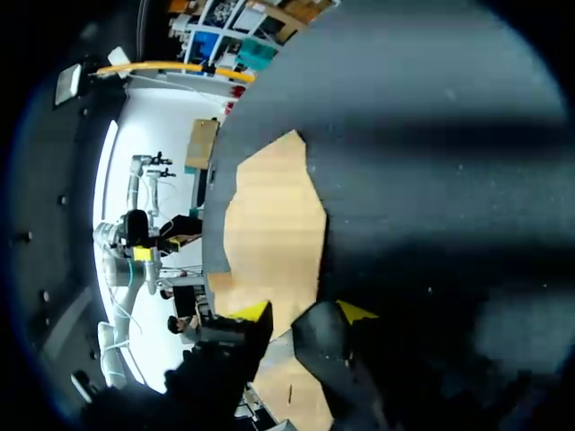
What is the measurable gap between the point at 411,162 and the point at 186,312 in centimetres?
230.7

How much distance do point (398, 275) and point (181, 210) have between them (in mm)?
3218

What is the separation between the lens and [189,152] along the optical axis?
42.28 inches

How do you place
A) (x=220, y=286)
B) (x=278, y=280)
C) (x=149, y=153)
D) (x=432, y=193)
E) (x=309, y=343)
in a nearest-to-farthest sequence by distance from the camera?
(x=432, y=193), (x=309, y=343), (x=278, y=280), (x=220, y=286), (x=149, y=153)

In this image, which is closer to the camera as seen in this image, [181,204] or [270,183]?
[270,183]

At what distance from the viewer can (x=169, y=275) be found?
1721 millimetres

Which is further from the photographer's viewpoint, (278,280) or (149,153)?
(149,153)

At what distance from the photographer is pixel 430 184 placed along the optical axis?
0.238 ft

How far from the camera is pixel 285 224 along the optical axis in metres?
0.172

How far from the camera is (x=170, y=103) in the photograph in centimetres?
212.0

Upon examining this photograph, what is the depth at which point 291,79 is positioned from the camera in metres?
0.185

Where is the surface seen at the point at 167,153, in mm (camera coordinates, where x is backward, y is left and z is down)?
(-2324, 2175, -1249)

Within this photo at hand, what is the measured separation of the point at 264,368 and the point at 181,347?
3.898 metres

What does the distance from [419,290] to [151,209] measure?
2.557 meters

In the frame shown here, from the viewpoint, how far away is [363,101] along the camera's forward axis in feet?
0.337

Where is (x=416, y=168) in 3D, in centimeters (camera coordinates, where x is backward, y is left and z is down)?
(-7.8, -5.8, -3.1)

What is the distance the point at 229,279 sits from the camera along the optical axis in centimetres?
31.0

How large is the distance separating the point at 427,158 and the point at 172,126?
356.6 cm

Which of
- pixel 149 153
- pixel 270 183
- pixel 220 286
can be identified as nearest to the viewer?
pixel 270 183

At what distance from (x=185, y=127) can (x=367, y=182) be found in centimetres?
351.1

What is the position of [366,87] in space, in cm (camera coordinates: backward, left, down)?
(-10.0, -4.7, -10.2)

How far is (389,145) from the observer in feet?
0.297

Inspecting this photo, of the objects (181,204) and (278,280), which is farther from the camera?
(181,204)
